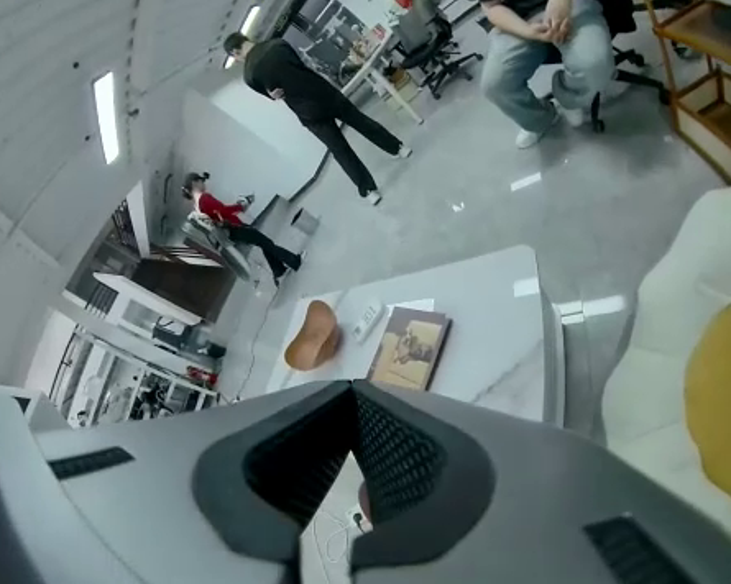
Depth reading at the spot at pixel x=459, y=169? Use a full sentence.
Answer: From the lens, the spot at pixel x=459, y=169 is about 1.4 m away.
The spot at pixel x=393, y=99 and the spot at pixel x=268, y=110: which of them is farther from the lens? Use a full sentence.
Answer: When the spot at pixel x=393, y=99 and the spot at pixel x=268, y=110 are compared by camera distance, the farther is the spot at pixel x=268, y=110.
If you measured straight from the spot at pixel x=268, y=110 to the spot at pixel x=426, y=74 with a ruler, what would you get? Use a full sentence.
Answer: The spot at pixel x=426, y=74 lies at a distance from the spot at pixel x=268, y=110 of about 2.9 m.
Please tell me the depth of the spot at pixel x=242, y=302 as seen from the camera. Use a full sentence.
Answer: The spot at pixel x=242, y=302 appears at a camera distance of 3.6 m.
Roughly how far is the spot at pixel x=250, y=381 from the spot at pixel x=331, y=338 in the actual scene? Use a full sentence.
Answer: The distance from the spot at pixel x=250, y=381 to the spot at pixel x=331, y=338 is 2.1 m.
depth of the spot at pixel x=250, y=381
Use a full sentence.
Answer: The spot at pixel x=250, y=381 appears at a camera distance of 2.4 m.
